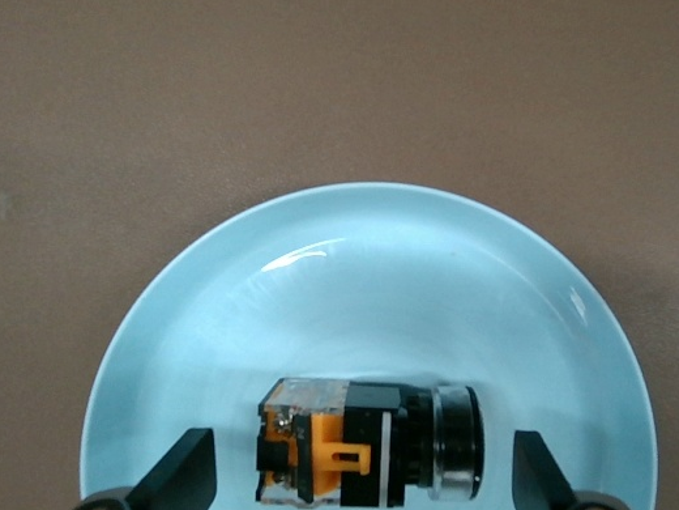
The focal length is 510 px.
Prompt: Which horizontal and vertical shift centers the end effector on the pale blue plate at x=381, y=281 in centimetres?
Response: right by 1 centimetre, then up by 6 centimetres

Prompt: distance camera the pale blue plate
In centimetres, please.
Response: 17 centimetres

